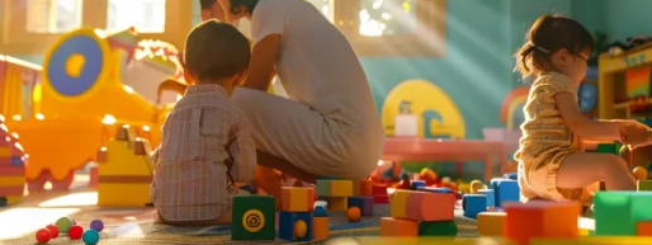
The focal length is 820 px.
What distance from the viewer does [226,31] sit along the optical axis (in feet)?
7.05

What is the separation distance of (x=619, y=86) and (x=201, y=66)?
325 centimetres

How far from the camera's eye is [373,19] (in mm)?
5582

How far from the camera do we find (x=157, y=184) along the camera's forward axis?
6.72ft

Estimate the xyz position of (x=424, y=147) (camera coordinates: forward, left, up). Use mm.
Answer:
(4101, -494, -127)

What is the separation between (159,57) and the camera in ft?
14.2

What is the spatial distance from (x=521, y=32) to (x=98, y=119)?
272 cm

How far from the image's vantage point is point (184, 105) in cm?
204

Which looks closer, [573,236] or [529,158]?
[573,236]

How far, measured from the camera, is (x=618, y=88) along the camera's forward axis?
468 cm

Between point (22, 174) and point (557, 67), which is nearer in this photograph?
point (557, 67)

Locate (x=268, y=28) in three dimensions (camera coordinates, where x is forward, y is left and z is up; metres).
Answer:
(2.32, 0.16, 0.26)

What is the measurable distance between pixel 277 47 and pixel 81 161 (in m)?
1.82

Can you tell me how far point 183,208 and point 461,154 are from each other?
7.71 ft

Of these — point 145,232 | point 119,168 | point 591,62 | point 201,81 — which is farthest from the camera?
point 591,62

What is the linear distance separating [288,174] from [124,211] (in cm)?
56

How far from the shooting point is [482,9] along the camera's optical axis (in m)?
5.42

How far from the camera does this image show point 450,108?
194 inches

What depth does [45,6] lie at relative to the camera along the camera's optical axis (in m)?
5.67

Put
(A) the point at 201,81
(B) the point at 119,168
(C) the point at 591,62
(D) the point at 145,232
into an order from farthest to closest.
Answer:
(C) the point at 591,62 → (B) the point at 119,168 → (A) the point at 201,81 → (D) the point at 145,232

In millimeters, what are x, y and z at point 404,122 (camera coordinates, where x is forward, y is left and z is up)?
(4695, -449, 0)

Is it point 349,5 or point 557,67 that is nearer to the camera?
point 557,67

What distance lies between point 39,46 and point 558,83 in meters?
4.09
